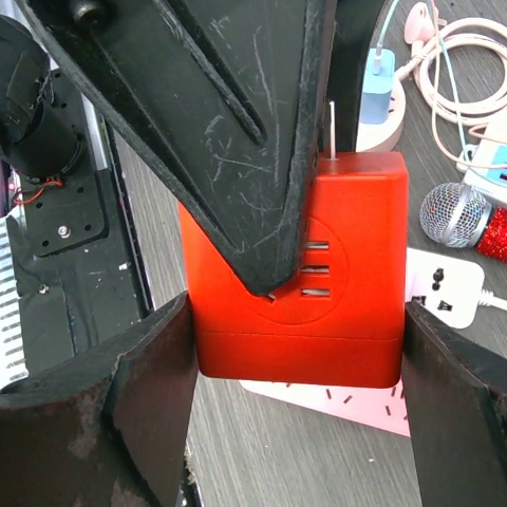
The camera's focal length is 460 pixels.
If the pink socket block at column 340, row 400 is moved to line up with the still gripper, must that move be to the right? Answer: No.
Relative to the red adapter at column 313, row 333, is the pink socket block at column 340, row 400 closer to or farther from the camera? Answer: farther
